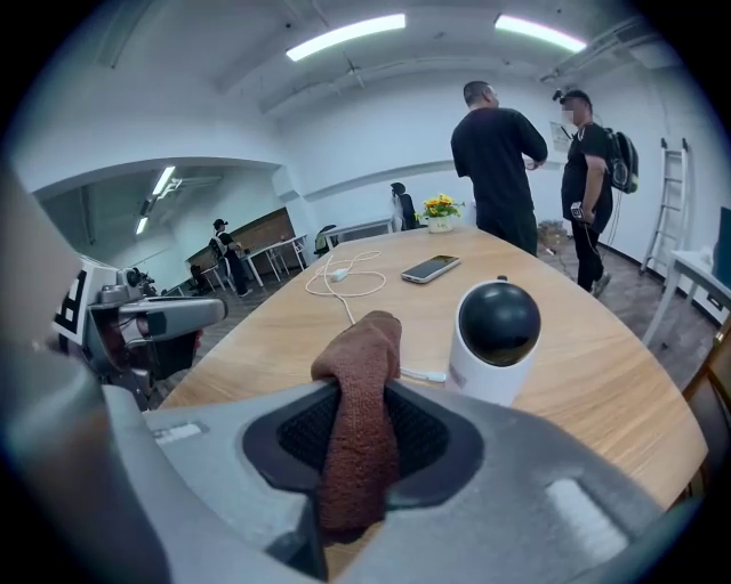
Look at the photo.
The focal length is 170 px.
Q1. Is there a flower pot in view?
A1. yes

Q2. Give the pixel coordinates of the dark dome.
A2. [497, 340]

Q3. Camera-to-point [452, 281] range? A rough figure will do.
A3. 14 in

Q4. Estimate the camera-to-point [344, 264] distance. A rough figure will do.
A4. 25 in

